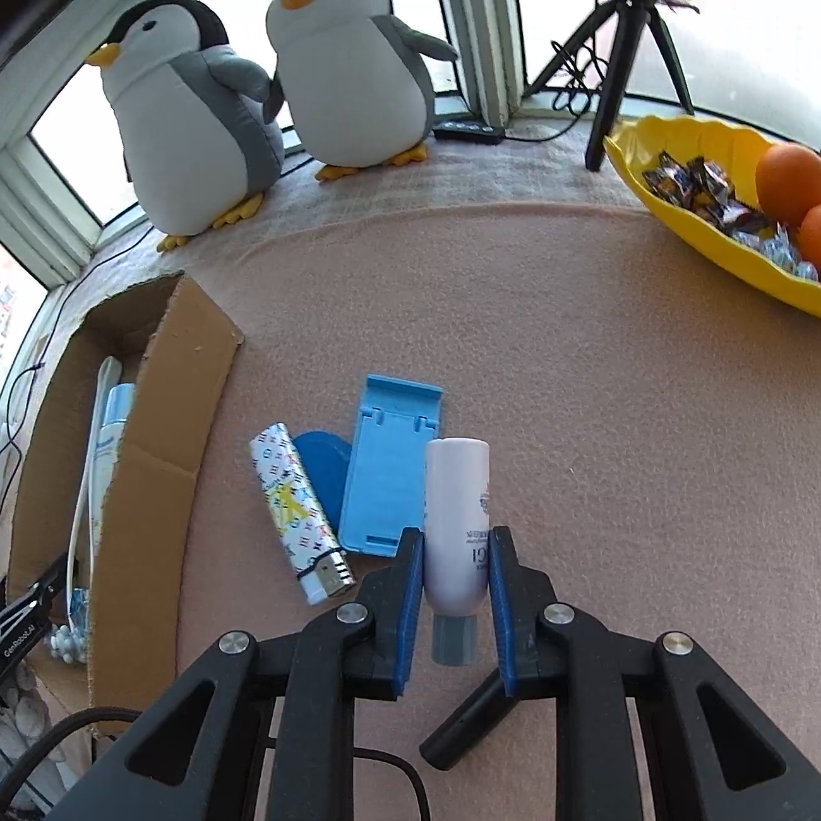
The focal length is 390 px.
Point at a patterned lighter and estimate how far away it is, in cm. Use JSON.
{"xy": [299, 511], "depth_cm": 14.9}
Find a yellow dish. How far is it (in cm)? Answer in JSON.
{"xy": [731, 253], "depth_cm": 14.1}
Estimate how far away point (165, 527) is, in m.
0.158
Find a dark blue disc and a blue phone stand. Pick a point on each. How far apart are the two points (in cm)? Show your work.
Dark blue disc: at (324, 464), depth: about 16.5 cm
Blue phone stand: at (390, 479), depth: about 16.1 cm
Gap in the image plane: about 3.1 cm
Depth gap = 16.5 - 16.1 = 0.4 cm
Total distance = sqrt(gap in the image plane^2 + depth gap^2) = sqrt(3.1^2 + 0.4^2) = 3.1 cm
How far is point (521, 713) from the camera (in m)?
0.128
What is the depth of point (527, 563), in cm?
15.1
